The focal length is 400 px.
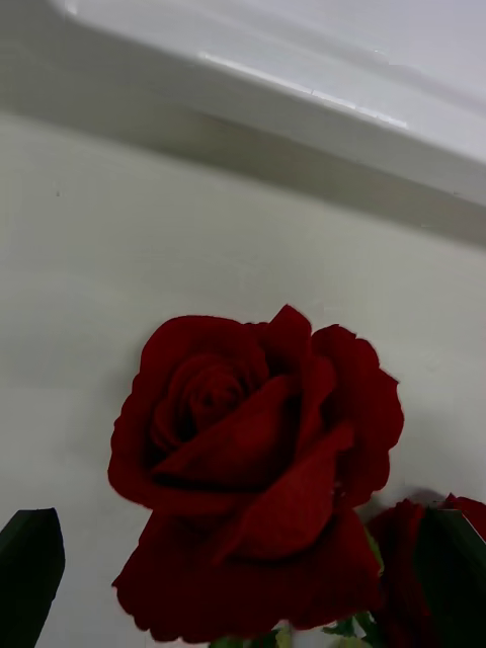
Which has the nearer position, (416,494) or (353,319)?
(353,319)

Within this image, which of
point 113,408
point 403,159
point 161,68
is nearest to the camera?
point 161,68

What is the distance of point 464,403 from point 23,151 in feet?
0.67

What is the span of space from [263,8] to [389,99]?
0.185ft

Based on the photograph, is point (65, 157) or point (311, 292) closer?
point (65, 157)

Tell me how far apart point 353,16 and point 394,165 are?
0.178 ft

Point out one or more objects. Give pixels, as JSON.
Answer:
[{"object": "rose", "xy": [252, 466]}]

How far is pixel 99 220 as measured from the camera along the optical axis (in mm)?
138

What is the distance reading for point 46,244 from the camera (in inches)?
5.33

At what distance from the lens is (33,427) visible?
14.4 cm

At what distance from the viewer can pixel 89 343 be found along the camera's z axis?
143mm

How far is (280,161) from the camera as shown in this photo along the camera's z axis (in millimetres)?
147

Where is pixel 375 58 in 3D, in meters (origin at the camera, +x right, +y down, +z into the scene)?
(0.047, -0.094, 0.138)

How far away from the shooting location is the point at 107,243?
0.457 feet

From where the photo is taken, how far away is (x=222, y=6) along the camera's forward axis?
12.7cm

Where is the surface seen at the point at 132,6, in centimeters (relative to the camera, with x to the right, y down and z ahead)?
(-2.6, -7.5, 9.3)

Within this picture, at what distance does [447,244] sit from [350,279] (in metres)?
0.05

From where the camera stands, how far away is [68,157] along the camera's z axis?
133mm
